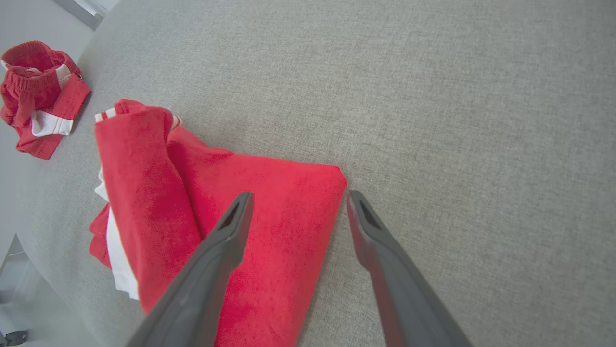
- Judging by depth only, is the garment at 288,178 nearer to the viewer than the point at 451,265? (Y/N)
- N
